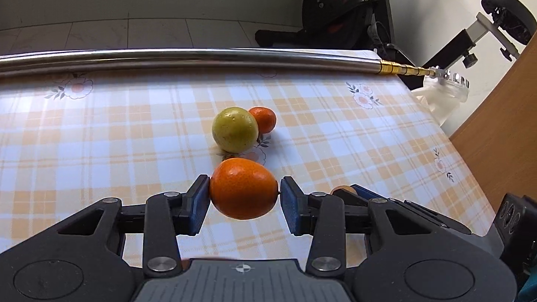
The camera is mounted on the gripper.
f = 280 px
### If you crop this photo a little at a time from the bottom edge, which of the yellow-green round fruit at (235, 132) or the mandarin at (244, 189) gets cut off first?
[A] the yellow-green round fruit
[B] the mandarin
[B]

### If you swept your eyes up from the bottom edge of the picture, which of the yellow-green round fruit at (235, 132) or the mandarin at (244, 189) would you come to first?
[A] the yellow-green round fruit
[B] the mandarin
[B]

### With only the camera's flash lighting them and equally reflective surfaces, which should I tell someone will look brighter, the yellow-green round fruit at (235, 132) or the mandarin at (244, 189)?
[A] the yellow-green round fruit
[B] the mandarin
[B]

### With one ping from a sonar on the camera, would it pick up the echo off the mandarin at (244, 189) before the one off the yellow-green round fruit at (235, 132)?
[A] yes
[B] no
[A]

